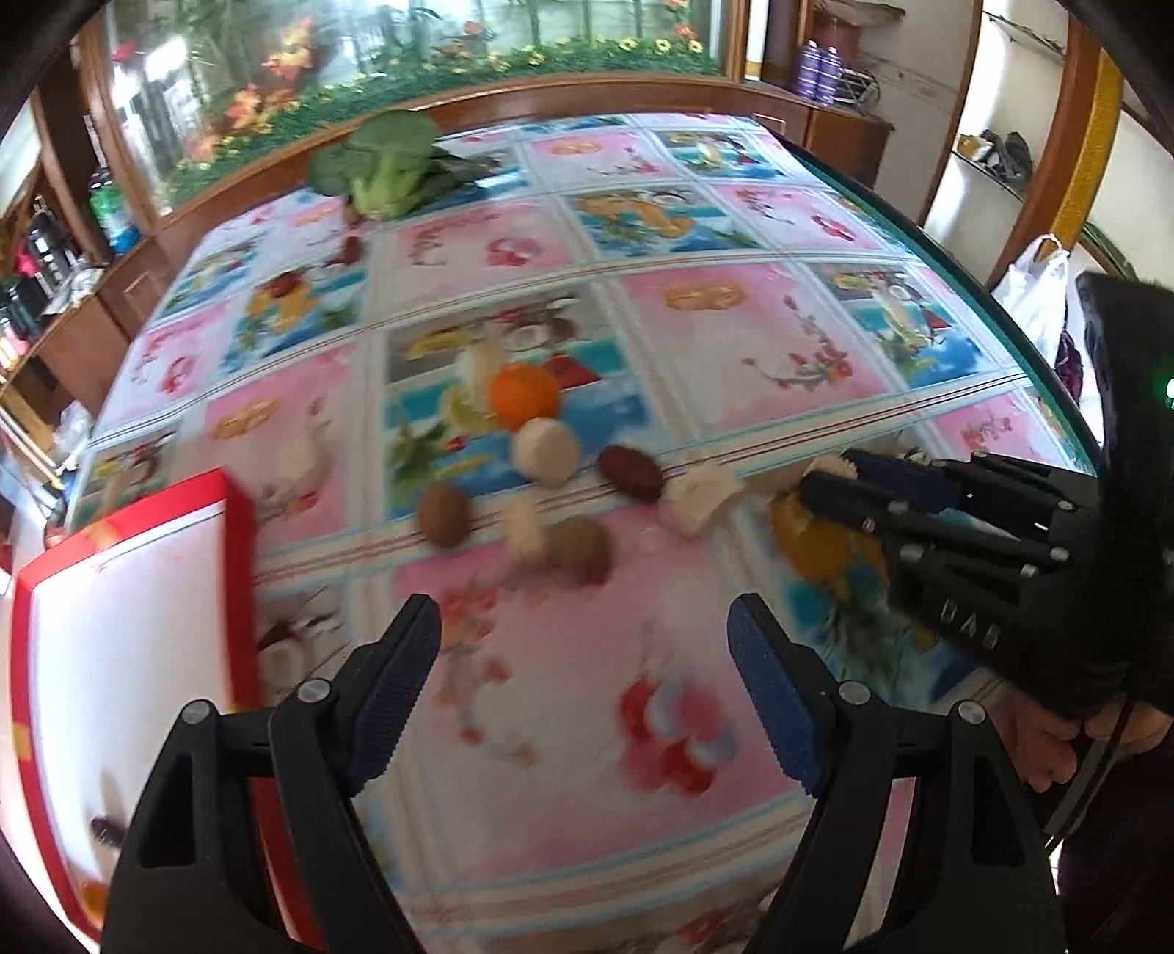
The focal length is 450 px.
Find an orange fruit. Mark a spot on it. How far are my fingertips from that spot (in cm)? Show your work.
Where the fingertips would meet: pixel (581, 602), depth ~ 13.1 cm
Orange fruit: pixel (523, 392), depth ~ 18.0 cm
Forward = object depth - fingertip depth = 18.0 - 13.1 = 4.9 cm
Right of the fingertips ~ -2.4 cm
Down from the fingertips ~ -7.2 cm
Distance = sqrt(forward**2 + right**2 + down**2) = sqrt(4.9**2 + (-2.4)**2 + (-7.2)**2) = 9.0 cm
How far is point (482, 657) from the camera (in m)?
0.15
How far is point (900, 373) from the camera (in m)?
0.22
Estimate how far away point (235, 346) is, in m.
0.25
